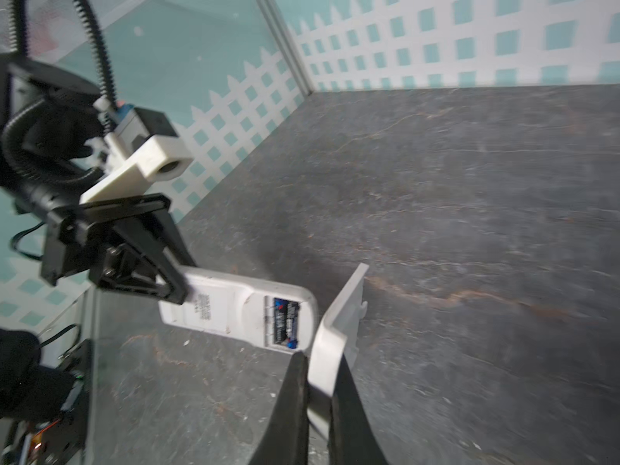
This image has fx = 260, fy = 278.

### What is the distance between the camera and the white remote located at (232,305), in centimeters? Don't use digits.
twenty-three centimetres

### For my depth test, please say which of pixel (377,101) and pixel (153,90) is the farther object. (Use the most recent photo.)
pixel (153,90)

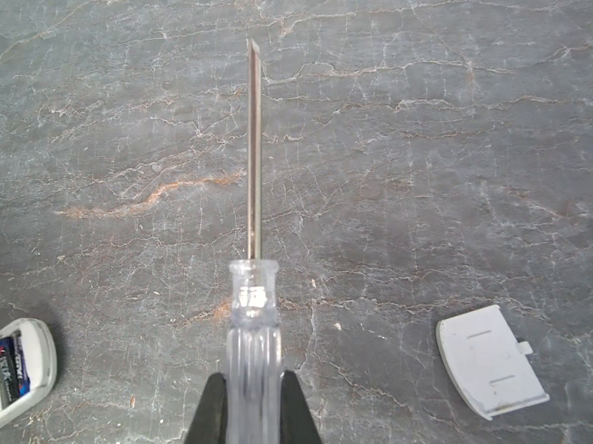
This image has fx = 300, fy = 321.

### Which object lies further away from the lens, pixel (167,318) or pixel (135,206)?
pixel (135,206)

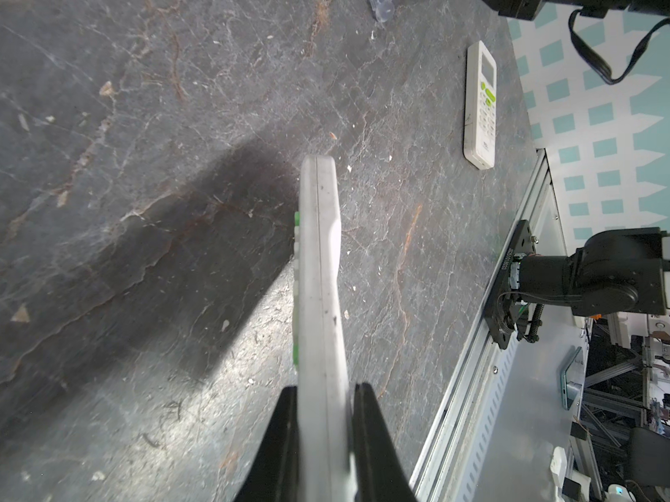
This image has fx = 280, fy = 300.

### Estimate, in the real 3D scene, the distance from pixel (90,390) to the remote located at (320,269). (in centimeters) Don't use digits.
ten centimetres

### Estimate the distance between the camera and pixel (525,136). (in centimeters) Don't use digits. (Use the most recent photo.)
fifty-one centimetres

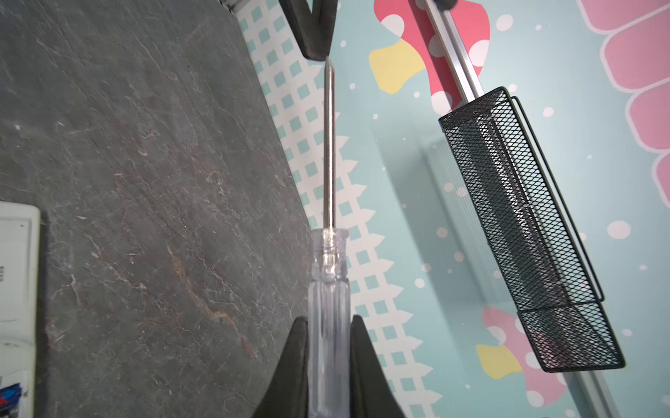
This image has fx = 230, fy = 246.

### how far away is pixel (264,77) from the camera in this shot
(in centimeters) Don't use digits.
sixty-four centimetres

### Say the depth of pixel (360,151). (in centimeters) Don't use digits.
fifty-six centimetres

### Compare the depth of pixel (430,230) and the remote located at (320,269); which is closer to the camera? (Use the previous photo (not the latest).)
the remote located at (320,269)

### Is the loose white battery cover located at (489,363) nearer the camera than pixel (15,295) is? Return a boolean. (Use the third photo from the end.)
true

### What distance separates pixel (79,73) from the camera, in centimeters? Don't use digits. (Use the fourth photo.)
twenty-four centimetres

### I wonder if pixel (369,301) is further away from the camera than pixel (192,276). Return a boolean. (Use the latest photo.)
true

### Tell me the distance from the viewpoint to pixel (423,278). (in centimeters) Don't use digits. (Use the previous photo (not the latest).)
twenty-eight centimetres

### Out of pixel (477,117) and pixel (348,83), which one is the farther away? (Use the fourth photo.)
pixel (348,83)

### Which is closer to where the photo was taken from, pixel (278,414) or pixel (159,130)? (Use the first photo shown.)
pixel (278,414)

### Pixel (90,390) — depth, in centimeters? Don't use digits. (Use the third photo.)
eleven centimetres

